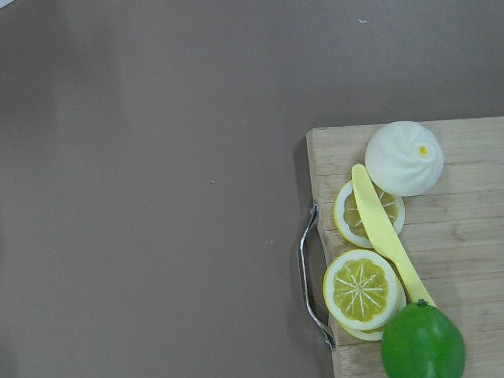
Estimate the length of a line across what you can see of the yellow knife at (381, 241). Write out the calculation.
Real size: about 2.0 cm
Endpoints: (373, 246), (396, 234)
Apparent size = sqrt((396 - 373)^2 + (246 - 234)^2) = 26 px
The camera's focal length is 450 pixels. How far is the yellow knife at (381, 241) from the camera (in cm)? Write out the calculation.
Depth = focal length * real size / apparent size = 450 * 2.0 / 26 = 34.6 cm
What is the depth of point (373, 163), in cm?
33.2
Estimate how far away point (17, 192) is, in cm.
35.2
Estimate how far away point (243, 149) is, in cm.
36.7
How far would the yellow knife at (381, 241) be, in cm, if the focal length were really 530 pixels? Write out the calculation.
Depth = focal length * real size / apparent size = 530 * 2.0 / 26 = 40.8 cm
